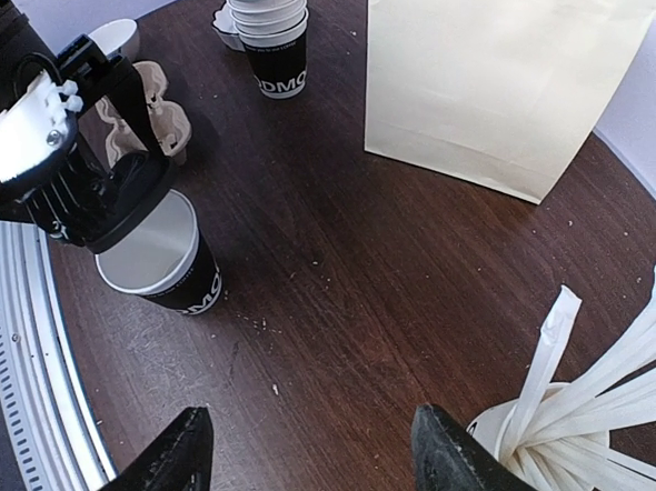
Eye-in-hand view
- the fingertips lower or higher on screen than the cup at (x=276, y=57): lower
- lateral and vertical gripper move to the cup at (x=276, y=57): left by 3.7 cm / up by 10.5 cm
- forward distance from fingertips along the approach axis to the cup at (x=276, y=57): 38.5 cm
